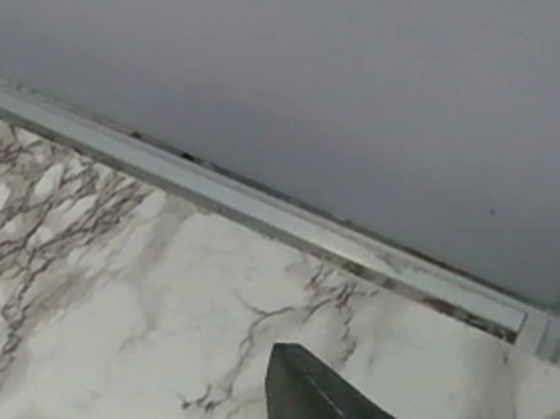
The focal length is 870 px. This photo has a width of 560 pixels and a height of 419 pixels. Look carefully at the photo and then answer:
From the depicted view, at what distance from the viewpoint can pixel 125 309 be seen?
0.387m

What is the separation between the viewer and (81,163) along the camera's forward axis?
426 mm

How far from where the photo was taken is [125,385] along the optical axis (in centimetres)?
36.8

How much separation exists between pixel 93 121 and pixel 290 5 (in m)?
0.144

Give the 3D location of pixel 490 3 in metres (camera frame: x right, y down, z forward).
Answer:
(0.070, -0.070, 0.315)

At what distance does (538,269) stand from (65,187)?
226 millimetres

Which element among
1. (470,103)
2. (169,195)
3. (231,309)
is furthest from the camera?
(169,195)

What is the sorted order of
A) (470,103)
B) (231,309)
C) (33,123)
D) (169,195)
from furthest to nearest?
(33,123), (169,195), (231,309), (470,103)

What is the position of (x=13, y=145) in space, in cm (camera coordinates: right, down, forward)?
(-13.6, -3.3, 43.1)

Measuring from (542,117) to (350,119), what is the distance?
0.083 meters

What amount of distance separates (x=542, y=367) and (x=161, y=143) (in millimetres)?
225

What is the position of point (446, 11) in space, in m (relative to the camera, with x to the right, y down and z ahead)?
(0.057, -0.070, 0.326)

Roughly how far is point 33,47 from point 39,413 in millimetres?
203

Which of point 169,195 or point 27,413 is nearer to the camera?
point 27,413

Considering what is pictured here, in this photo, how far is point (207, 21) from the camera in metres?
0.383

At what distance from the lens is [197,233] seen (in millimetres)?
407

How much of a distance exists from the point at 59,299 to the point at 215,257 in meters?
0.074

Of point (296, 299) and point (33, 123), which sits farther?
point (33, 123)

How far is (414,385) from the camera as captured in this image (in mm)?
373

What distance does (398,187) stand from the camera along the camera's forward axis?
417mm

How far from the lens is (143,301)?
388mm

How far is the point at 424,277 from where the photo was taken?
1.341 feet

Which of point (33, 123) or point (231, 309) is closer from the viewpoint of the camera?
point (231, 309)
